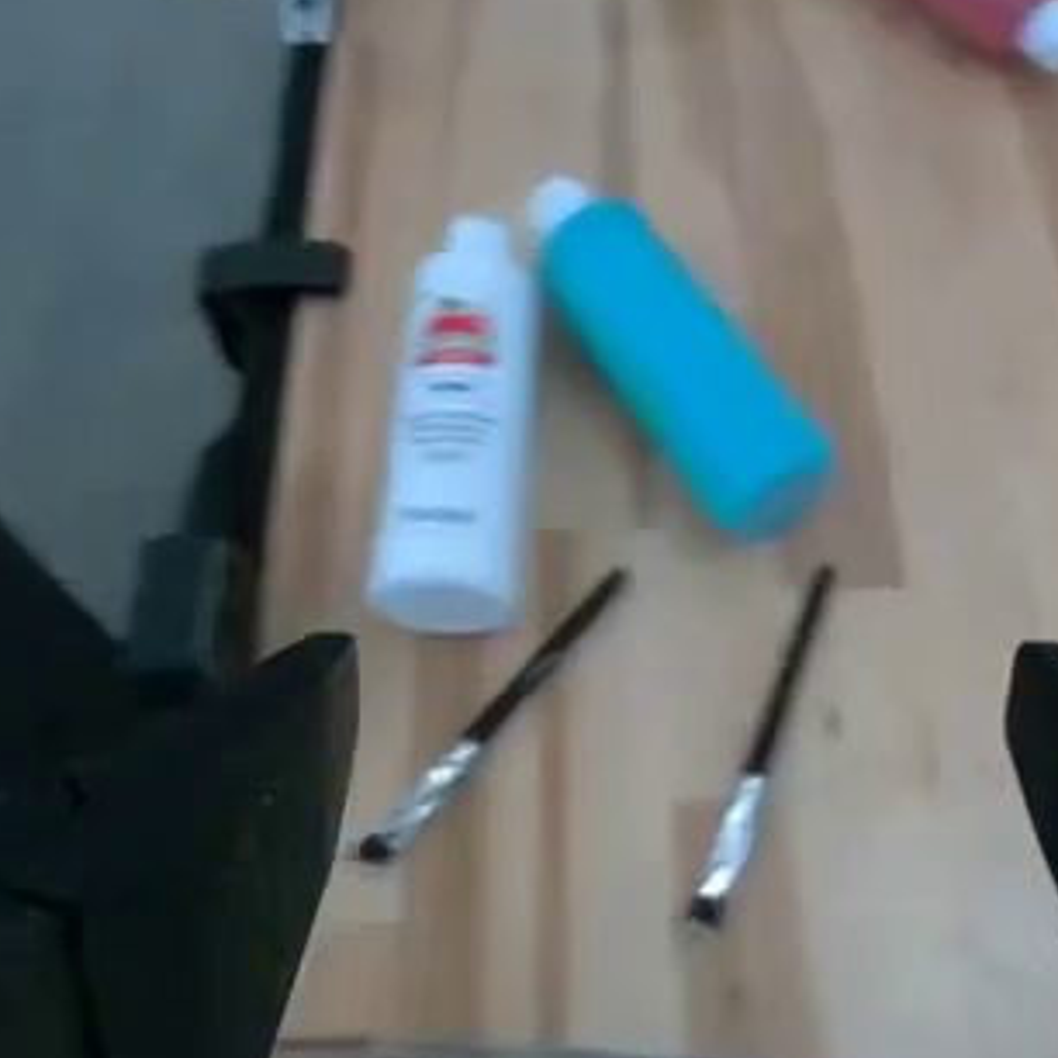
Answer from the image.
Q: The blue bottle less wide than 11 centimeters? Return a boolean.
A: True
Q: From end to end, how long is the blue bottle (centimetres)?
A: 16.5 centimeters
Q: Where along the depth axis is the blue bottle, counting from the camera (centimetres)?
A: 38.4 centimeters
